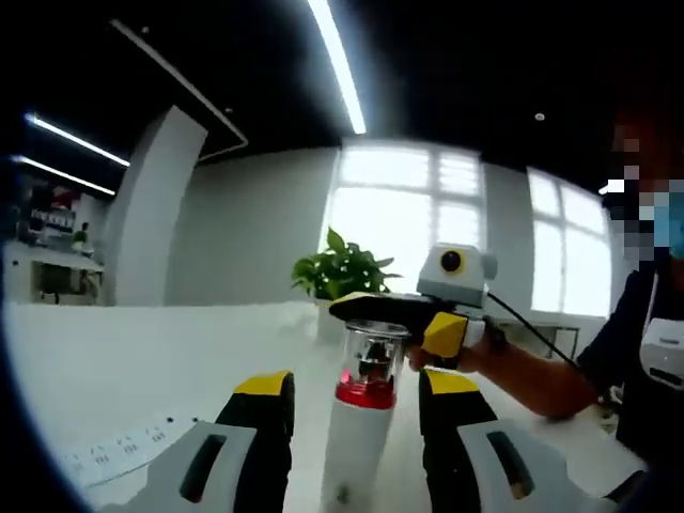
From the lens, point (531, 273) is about 1.95 m away.
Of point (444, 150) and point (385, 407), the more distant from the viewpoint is point (444, 150).
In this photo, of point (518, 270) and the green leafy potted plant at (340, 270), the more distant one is point (518, 270).
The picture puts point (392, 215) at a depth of 2.35 m.
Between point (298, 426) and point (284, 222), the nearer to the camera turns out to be point (298, 426).
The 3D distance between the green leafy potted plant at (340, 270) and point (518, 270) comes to 2.21 m.
